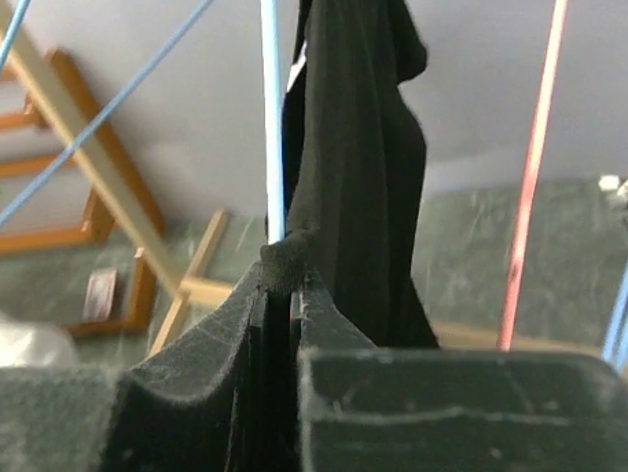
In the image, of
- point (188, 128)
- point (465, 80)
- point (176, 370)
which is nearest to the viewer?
point (176, 370)

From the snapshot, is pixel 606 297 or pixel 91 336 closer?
pixel 606 297

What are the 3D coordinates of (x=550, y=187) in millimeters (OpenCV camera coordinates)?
(320, -66, 731)

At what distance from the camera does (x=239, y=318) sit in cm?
10.2

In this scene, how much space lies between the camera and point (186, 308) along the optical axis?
0.695 meters

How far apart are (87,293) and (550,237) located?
60.9cm

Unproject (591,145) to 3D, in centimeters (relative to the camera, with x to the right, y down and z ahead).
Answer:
(35.7, -11.7, 69.0)

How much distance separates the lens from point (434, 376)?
3.4 centimetres

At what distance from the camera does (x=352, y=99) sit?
20.4cm

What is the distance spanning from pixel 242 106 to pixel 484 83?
283mm

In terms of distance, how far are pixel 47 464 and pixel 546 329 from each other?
0.652 metres

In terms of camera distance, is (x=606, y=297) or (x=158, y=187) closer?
(x=606, y=297)

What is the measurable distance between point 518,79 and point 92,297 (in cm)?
59.8

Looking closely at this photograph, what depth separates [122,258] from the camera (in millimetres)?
764

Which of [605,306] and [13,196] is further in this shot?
[13,196]

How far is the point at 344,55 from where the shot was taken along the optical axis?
202 mm

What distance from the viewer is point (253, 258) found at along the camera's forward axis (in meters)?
0.742

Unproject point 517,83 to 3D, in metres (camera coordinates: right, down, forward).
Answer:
(0.234, -0.175, 0.614)

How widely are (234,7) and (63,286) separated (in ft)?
1.506

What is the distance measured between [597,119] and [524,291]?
230 mm

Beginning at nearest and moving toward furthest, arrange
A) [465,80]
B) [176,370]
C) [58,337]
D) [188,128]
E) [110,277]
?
[176,370] → [58,337] → [465,80] → [188,128] → [110,277]

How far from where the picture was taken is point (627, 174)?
0.730m

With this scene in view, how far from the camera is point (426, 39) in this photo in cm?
56.8
